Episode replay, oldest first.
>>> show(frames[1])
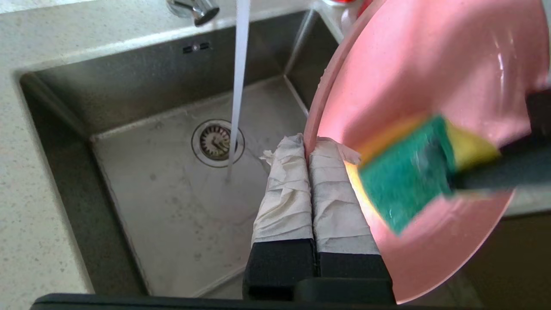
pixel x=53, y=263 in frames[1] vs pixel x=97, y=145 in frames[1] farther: pixel x=97, y=145 in frames[1]
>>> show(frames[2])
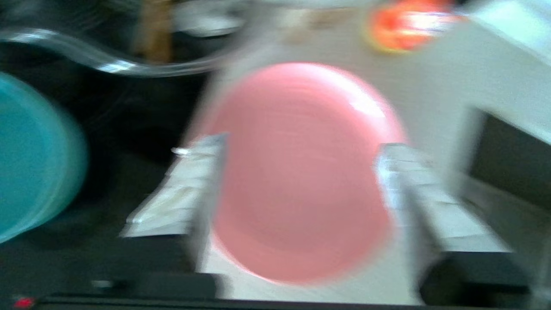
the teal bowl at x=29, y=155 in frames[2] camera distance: 222 millimeters
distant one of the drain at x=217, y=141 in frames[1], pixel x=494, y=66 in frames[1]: the drain at x=217, y=141 in frames[1]
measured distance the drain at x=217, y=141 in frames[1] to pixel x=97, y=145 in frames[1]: 237 millimeters
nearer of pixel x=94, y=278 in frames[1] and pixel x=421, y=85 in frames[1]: pixel x=421, y=85 in frames[1]
